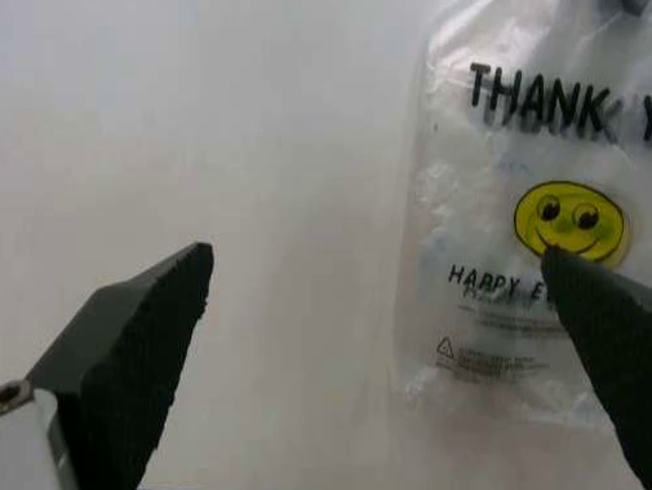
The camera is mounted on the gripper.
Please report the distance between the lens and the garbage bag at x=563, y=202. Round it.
~16 inches
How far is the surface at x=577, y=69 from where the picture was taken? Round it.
~15 inches
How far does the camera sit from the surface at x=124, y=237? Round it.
~19 inches
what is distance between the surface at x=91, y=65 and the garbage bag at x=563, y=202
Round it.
~19 inches
